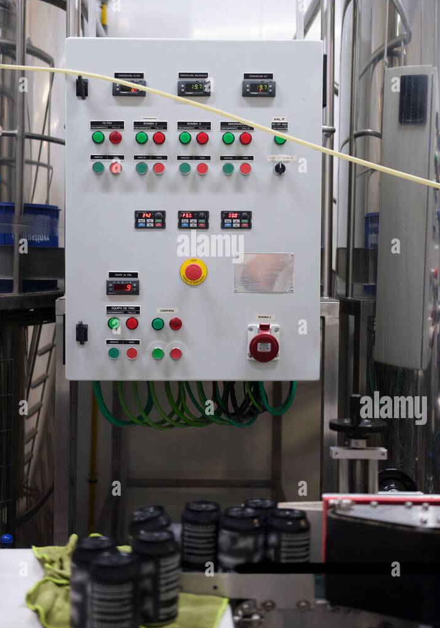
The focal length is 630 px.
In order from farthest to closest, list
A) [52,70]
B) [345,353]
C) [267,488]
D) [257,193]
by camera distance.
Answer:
[267,488] > [345,353] > [257,193] > [52,70]

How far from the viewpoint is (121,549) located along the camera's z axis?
0.87 metres

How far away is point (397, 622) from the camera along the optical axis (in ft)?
2.78

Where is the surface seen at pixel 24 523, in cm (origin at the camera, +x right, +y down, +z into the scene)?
(-65, 70, 214)

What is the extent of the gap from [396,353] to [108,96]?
1169 mm

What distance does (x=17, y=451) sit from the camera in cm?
209

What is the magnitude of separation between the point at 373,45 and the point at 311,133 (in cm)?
48

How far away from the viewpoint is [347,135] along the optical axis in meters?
2.30

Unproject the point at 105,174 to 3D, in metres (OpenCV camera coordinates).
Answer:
(-0.33, -0.41, 1.80)

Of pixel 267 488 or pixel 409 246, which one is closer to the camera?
pixel 409 246

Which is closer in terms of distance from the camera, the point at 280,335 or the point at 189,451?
the point at 280,335

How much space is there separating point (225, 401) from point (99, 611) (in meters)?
1.31

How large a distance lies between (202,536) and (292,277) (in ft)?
3.49

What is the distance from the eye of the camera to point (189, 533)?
0.90 metres

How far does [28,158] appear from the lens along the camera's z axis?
81.1 inches

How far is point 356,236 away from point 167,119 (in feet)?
2.66

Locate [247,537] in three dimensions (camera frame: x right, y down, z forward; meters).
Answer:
(0.04, 0.31, 0.89)

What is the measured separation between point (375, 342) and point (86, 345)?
3.05 feet

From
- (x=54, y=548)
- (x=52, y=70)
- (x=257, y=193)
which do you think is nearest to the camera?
(x=54, y=548)

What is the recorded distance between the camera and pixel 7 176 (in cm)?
199

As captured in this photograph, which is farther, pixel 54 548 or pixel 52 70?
pixel 52 70

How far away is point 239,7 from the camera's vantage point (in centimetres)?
280

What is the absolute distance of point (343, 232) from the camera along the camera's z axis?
2.36 metres
